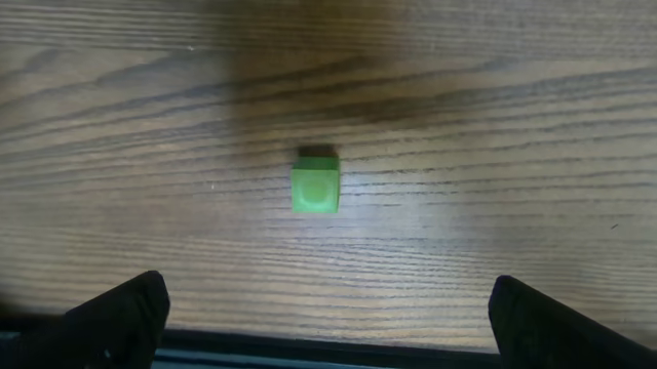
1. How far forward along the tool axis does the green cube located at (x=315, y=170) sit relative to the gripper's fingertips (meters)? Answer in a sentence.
Looking down the gripper's axis, the fingertips are behind the green cube located at (x=315, y=170) by 0.090 meters.
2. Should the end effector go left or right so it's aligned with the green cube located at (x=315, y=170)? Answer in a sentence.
The green cube located at (x=315, y=170) is positioned to the gripper's left.
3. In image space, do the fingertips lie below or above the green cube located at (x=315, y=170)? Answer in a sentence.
In the shot, the fingertips are below the green cube located at (x=315, y=170).
